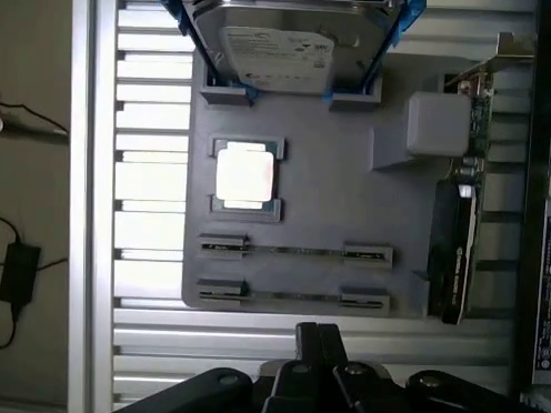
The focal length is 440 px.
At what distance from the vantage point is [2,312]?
1.23 m

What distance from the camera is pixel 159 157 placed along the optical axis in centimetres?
35.5

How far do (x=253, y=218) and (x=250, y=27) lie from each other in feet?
0.50

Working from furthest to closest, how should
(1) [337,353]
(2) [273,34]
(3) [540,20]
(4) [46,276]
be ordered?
(4) [46,276] → (3) [540,20] → (2) [273,34] → (1) [337,353]

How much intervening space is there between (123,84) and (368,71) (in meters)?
0.20

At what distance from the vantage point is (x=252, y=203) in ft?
1.08

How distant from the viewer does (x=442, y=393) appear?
9.7cm

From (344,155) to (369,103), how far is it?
48mm

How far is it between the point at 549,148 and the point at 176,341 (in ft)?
1.07

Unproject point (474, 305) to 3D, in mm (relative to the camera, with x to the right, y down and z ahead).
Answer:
(162, 81, 349)

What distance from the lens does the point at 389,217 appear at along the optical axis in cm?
33.8

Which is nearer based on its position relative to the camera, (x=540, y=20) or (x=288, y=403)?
(x=288, y=403)

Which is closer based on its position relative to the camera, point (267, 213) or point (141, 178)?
point (267, 213)

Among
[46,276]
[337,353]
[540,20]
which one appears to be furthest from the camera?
[46,276]

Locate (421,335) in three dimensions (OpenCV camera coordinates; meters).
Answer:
(0.118, 0.105, 0.349)

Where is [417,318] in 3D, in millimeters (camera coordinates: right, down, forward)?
(113, 89, 344)

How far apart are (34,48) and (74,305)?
44.50 inches

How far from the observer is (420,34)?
1.121 ft

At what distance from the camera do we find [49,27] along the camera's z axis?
1.22 m

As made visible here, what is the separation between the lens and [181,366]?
1.176 feet

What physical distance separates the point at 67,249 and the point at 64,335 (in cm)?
24.3

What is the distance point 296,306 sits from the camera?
1.138 ft

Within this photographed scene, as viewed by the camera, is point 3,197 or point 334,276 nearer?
point 334,276
